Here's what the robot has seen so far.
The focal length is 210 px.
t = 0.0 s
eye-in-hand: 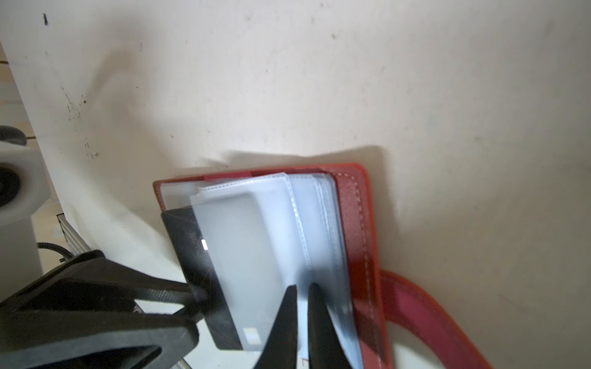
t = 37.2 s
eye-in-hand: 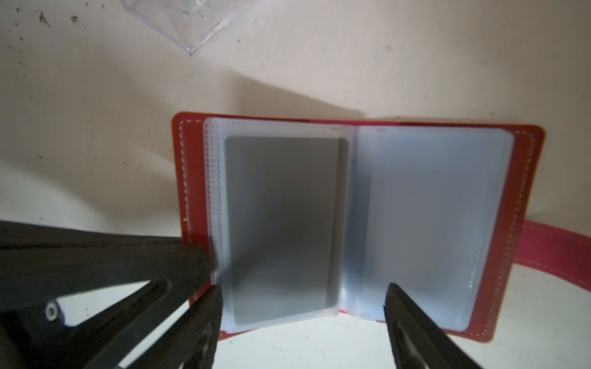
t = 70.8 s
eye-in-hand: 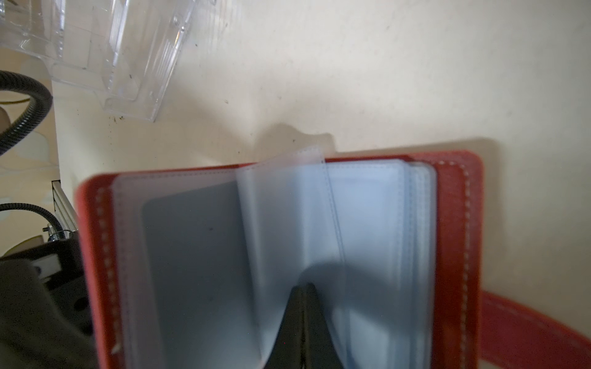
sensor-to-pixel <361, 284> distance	0.08 metres.
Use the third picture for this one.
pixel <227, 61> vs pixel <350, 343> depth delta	0.02 metres.
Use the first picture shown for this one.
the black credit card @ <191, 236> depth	0.12 metres.
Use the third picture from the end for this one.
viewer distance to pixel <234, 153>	0.10 metres.
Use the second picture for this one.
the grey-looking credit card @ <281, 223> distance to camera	0.10 metres.
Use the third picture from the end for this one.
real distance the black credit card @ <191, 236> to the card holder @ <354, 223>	0.09 metres.
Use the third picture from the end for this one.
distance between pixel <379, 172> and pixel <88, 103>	0.25 metres.
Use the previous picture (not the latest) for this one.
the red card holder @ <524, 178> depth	0.09 metres.
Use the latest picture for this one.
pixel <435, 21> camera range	0.06 metres.
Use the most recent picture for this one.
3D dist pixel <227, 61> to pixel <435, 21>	0.09 metres.
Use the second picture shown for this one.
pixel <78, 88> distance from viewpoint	0.12 metres.
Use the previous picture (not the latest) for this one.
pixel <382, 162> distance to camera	0.10 metres.
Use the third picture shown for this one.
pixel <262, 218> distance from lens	0.09 metres.
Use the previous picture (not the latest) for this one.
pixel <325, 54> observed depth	0.10 metres.
